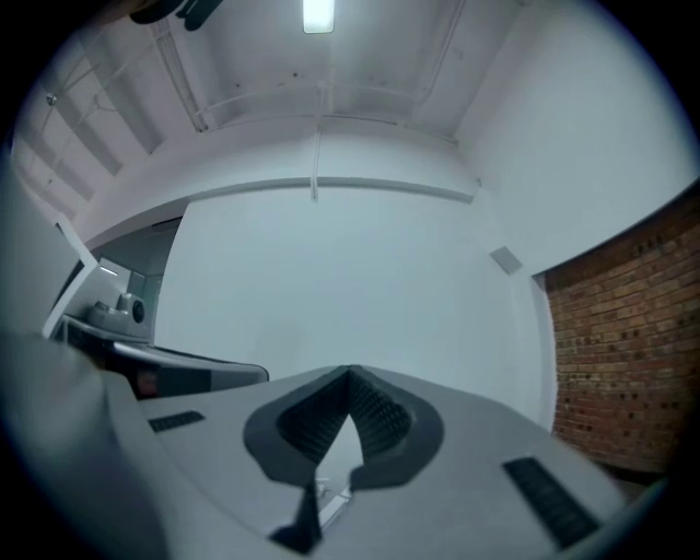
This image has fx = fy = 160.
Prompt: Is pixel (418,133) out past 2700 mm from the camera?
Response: Nope

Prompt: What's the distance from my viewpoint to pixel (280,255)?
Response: 865 mm

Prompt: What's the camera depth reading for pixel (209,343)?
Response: 682 mm

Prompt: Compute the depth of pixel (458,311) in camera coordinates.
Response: 857 mm

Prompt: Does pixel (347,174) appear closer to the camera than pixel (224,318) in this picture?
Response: Nope

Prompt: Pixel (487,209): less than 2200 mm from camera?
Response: Yep

